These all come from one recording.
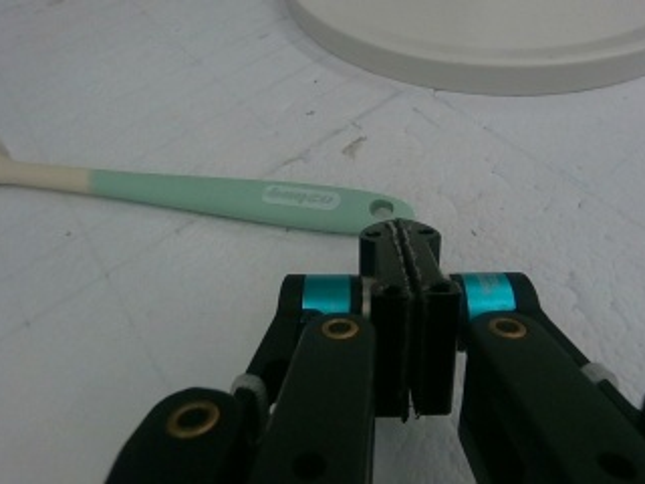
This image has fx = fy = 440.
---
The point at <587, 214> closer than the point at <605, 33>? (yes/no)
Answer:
Yes.
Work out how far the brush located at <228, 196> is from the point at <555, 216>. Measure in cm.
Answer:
10.0 centimetres.
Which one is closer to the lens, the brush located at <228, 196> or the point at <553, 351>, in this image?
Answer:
The point at <553, 351>.
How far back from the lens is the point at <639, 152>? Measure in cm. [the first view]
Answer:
13.7 centimetres.
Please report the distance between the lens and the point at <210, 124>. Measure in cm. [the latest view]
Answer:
17.0 centimetres.
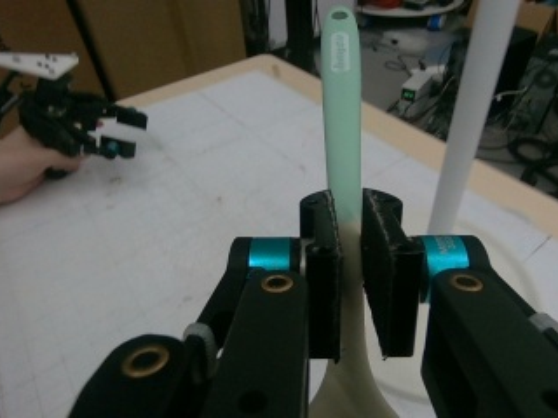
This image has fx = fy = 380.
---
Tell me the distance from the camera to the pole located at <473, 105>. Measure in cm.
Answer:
21.8 centimetres.
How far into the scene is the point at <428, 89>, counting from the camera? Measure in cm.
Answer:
177.4 centimetres.
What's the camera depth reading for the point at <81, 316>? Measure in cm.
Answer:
37.4 centimetres.
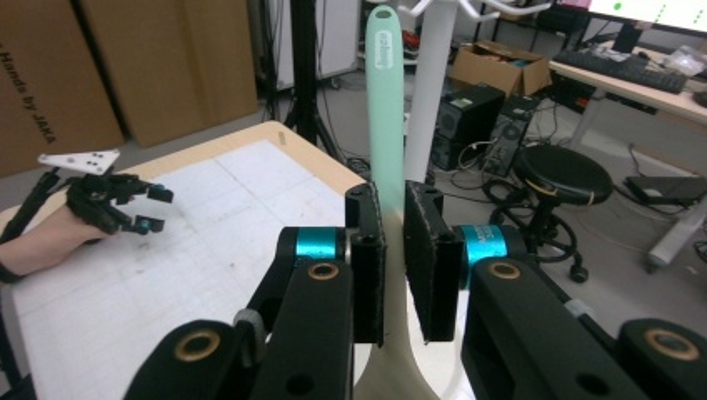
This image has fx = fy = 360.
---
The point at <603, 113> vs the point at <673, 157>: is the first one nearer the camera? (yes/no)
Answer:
No.
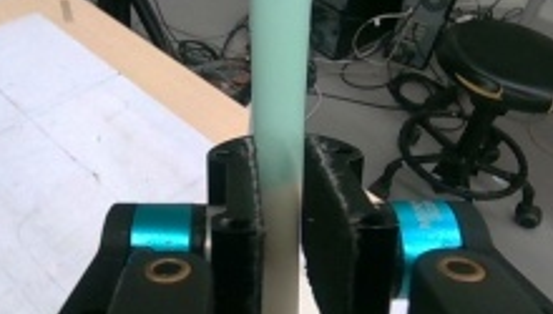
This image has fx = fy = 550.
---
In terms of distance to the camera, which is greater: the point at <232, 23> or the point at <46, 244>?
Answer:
The point at <232, 23>.
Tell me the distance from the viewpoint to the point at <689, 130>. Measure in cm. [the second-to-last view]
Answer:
258.2 centimetres.
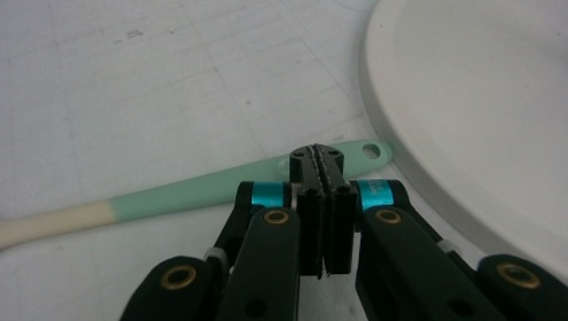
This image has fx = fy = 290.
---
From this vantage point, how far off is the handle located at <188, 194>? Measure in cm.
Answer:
10.8 centimetres.
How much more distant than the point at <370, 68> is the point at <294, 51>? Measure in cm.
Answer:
2.0 centimetres.
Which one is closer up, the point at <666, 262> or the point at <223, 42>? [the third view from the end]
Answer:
The point at <666, 262>.
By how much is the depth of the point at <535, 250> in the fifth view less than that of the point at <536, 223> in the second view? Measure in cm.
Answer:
32.5 centimetres.
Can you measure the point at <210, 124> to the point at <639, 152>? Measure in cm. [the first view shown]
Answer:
15.1 centimetres.
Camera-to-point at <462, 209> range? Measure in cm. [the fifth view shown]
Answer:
9.8 centimetres.
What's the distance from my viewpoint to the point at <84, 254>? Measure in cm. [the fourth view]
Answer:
48.6 centimetres.
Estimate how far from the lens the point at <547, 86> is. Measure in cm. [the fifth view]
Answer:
12.2 centimetres.
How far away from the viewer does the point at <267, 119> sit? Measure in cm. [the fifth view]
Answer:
12.9 centimetres.
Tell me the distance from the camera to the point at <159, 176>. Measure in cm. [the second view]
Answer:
52.5 centimetres.
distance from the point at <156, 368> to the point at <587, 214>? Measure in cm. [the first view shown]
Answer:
13.0 centimetres.
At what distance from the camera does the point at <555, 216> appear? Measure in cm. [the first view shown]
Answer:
12.7 centimetres.
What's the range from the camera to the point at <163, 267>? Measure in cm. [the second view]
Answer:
40.9 centimetres.
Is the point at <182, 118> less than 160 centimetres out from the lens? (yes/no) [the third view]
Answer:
No.
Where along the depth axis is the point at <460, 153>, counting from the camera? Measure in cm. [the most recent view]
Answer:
10.7 centimetres.
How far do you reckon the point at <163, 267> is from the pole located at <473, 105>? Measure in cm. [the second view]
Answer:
32.9 centimetres.
